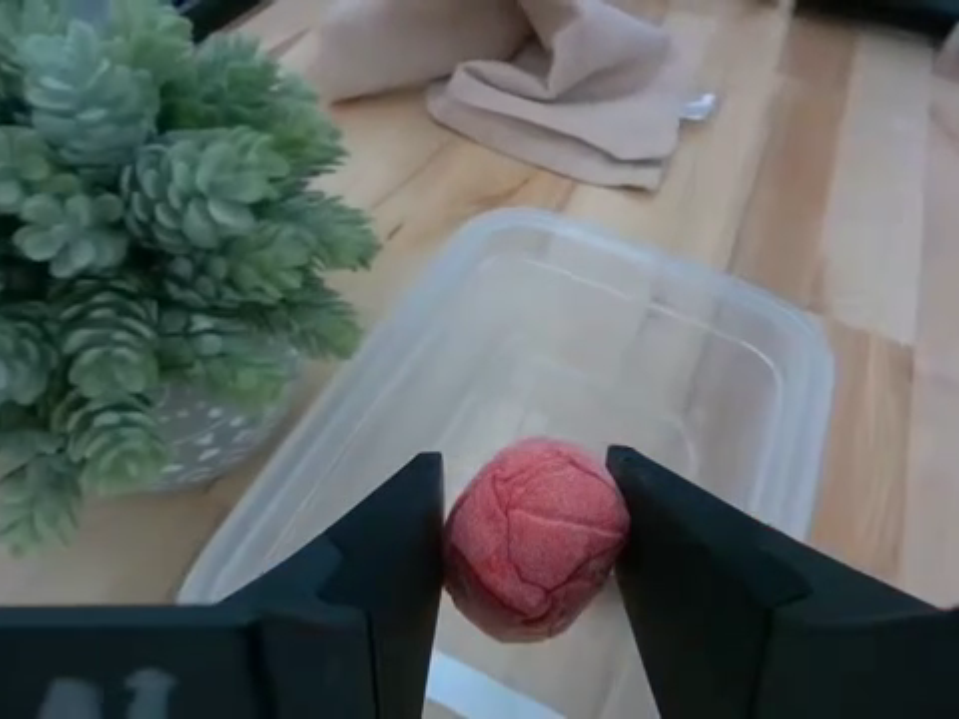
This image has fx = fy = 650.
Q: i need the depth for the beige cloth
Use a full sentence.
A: As far as I can tell, the beige cloth is 32.1 cm from the camera.
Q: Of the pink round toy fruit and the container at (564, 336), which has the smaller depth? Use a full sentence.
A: Measured from the camera, the closer of the pink round toy fruit and the container at (564, 336) is the pink round toy fruit.
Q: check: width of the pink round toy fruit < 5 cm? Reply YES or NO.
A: YES
